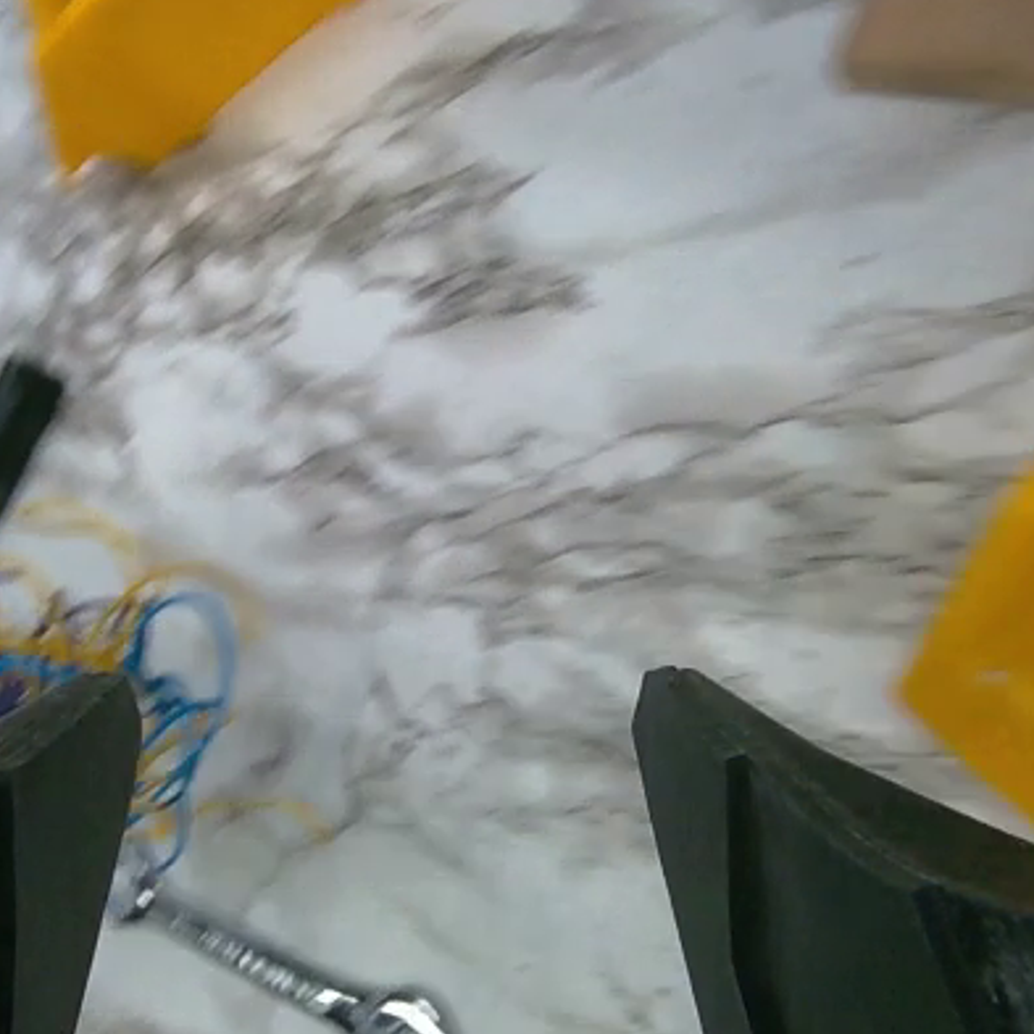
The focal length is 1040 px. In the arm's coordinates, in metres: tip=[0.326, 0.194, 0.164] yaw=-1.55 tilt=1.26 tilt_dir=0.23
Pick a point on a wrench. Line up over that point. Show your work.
Wrench: pixel (374, 1016)
Spot straight below the gripper: (710, 785)
Error right in the picture ≈ -0.105 m
Error up in the picture ≈ -0.059 m
Picture right, in the arm's axes = (cos(yaw), sin(yaw)) = (cos(-1.55), sin(-1.55)) = (0.021, -1.000)
Picture up, in the arm's axes = (-sin(yaw), cos(yaw)) = (1.000, 0.021)
Move = error right * picture right + error up * picture up = -0.105 * (0.021, -1.000) + (-0.059) * (1.000, 0.021) = (-0.061, 0.104) m
New position = tip + move = (0.326, 0.194) + (-0.061, 0.104) = (0.265, 0.298) m
Distance to move = sqrt((-0.061)^2 + 0.104^2) = 0.121 m
Already lined up (within 0.02 m)? 0.121 >= 0.02, so no
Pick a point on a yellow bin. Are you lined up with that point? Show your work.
Yellow bin: pixel (159, 11)
Spot straight below the gripper: (710, 785)
Error right in the picture ≈ -0.163 m
Error up in the picture ≈ 0.295 m
Picture right, in the arm's axes = (cos(yaw), sin(yaw)) = (cos(-1.55), sin(-1.55)) = (0.021, -1.000)
Picture up, in the arm's axes = (-sin(yaw), cos(yaw)) = (1.000, 0.021)
Move = error right * picture right + error up * picture up = -0.163 * (0.021, -1.000) + 0.295 * (1.000, 0.021) = (0.292, 0.169) m
New position = tip + move = (0.326, 0.194) + (0.292, 0.169) = (0.618, 0.363) m
Distance to move = sqrt(0.292^2 + 0.169^2) = 0.337 m
Lined up (within 0.02 m)? 0.337 >= 0.02, so no
